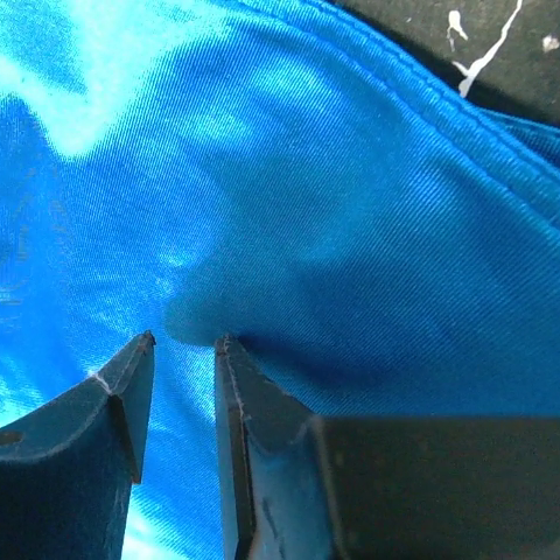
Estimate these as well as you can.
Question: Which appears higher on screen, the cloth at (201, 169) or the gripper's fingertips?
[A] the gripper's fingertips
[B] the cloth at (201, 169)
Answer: [B] the cloth at (201, 169)

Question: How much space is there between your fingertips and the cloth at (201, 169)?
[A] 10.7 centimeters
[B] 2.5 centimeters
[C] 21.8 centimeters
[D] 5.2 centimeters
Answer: [D] 5.2 centimeters

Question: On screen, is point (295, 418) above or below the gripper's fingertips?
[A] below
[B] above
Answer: [A] below

